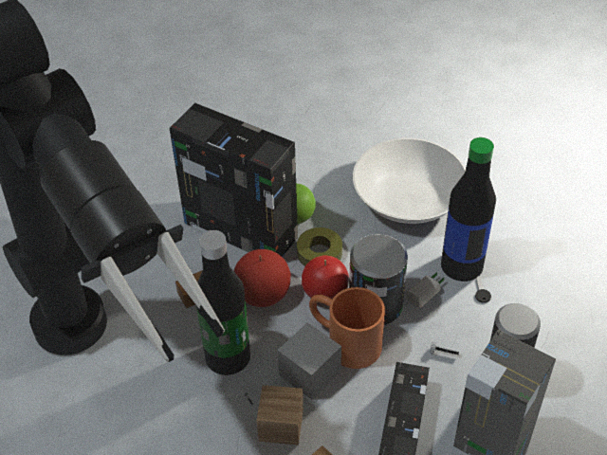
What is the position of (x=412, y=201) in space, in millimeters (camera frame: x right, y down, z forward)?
(163, -39, 1436)

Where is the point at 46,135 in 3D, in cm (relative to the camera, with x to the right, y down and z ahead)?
(-24.9, -9.0, 93.2)

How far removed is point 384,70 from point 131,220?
0.872m

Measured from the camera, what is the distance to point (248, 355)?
124.6 centimetres

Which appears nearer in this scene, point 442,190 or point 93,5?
point 442,190

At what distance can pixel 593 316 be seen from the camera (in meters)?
1.294

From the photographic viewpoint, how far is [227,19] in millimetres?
1757

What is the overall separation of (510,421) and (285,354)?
30.1 centimetres

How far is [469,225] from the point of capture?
1.251 metres

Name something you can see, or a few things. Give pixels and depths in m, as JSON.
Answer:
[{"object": "plug", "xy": [424, 290], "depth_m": 1.303}, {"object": "block", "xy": [309, 360], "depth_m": 1.185}]

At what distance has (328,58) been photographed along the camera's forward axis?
1.675m

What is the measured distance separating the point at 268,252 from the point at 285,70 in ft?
1.562

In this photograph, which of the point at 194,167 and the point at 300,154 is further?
the point at 300,154

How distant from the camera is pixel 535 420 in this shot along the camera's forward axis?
110.8cm

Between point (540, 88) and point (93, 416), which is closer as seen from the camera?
point (93, 416)

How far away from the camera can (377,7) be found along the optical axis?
5.822 feet

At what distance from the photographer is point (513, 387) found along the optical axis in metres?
1.002

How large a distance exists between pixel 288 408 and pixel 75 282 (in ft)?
1.032
